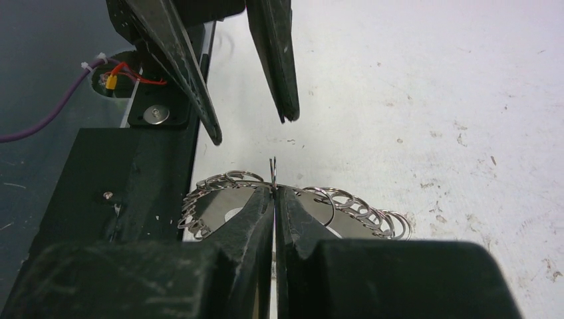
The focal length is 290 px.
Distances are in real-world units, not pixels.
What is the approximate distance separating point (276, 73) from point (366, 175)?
219 mm

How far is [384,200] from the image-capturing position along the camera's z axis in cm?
30.3

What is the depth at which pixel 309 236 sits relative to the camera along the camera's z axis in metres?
0.08

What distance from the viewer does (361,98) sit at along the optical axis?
0.38m

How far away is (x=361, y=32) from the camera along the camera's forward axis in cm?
45.8

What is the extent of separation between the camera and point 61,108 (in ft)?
1.15

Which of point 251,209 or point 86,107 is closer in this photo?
point 251,209

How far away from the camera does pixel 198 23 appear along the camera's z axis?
165 millimetres

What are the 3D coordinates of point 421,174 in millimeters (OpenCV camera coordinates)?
(158, 17, 321)

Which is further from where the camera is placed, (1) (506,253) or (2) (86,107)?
(2) (86,107)

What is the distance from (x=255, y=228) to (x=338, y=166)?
245 mm

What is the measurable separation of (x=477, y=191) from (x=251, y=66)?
1.047ft

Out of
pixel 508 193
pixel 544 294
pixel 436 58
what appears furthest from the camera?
pixel 436 58

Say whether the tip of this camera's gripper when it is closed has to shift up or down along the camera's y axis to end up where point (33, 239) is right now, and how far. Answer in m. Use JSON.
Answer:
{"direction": "down", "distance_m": 0.057}

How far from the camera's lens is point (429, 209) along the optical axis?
30.0cm

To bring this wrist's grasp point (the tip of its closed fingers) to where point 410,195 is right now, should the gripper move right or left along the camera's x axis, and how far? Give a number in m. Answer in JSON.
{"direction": "right", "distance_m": 0.142}

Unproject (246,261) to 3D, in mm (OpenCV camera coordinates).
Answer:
(-7, 22, 61)

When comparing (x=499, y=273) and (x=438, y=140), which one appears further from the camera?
(x=438, y=140)

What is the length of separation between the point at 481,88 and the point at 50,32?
0.63 meters

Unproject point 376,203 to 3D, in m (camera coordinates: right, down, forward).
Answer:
(0.101, 0.046, 0.301)

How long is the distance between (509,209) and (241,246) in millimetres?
343

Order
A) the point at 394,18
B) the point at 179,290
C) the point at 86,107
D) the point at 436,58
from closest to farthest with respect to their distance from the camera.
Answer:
1. the point at 179,290
2. the point at 86,107
3. the point at 436,58
4. the point at 394,18

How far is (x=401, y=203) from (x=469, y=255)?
0.29 meters

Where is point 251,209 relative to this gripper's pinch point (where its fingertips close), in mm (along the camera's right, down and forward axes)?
(-8, 1, -42)

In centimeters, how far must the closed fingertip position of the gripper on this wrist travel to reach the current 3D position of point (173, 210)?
17.6

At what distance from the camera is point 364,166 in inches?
12.76

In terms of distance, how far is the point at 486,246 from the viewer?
280 mm
